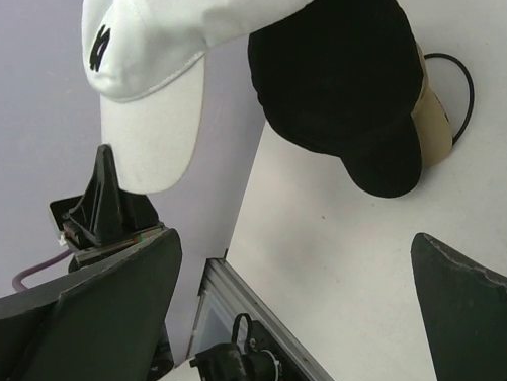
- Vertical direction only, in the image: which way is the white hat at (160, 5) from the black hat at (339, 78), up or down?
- up
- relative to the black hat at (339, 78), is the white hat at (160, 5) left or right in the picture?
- left
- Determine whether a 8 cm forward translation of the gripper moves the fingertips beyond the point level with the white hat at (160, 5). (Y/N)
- N
